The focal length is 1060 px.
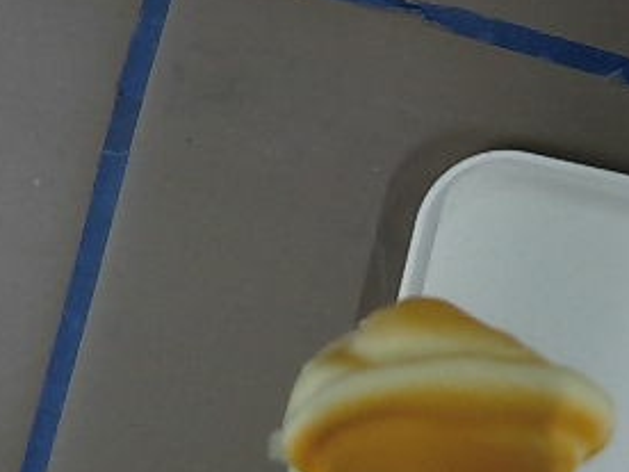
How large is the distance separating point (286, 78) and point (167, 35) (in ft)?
0.156

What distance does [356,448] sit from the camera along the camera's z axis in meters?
0.139

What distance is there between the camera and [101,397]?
431mm

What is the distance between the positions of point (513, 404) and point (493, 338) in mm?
14

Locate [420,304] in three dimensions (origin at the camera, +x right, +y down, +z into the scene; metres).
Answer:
(0.016, 0.010, 0.160)

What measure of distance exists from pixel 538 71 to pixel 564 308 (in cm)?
9.5

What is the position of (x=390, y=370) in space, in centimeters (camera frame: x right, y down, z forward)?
(1.0, 1.8, 14.6)

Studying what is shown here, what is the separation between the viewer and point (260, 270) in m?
0.419

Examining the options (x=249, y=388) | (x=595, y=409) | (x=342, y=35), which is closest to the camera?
(x=595, y=409)

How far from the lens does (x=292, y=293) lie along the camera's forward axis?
16.60 inches

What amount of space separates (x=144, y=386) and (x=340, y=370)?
0.292m

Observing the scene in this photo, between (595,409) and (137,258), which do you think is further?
(137,258)

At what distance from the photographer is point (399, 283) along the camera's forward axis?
0.421 metres

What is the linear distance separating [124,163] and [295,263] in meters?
0.077

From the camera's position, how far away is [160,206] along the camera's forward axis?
0.413m

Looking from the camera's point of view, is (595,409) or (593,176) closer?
(595,409)

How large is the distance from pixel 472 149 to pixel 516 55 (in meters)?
0.040

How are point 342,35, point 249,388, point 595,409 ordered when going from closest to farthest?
point 595,409, point 342,35, point 249,388

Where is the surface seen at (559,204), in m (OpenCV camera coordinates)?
(0.096, -0.012, 0.412)

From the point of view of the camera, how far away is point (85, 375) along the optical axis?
42.9cm

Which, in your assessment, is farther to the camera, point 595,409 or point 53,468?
point 53,468

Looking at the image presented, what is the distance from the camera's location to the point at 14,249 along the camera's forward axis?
0.417 m

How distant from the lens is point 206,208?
1.358 feet
